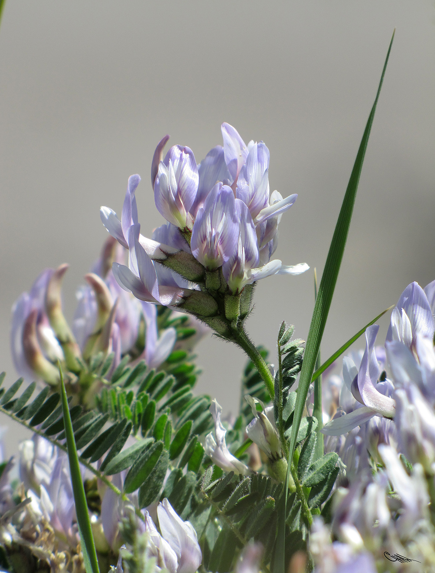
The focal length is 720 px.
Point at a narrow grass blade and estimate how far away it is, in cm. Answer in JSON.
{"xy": [332, 274], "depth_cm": 9.5}
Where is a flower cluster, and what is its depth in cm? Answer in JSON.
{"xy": [204, 229], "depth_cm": 9.8}
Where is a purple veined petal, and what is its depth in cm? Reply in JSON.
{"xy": [241, 250], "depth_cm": 9.9}
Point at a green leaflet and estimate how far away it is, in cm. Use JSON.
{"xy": [142, 466], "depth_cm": 10.2}
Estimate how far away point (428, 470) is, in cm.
7.3
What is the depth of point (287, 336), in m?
0.10
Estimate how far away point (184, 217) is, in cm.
10.5
